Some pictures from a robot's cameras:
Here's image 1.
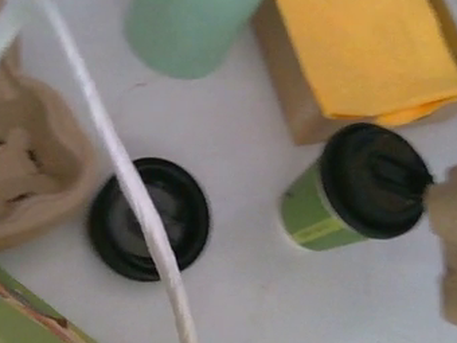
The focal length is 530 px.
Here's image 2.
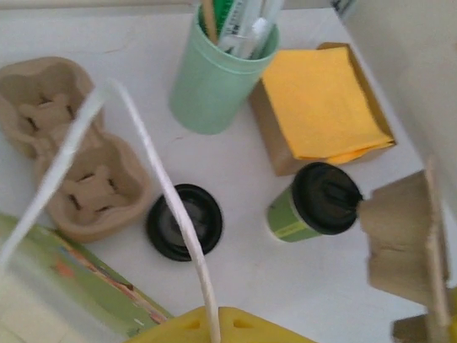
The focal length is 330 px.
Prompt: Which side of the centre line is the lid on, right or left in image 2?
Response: right

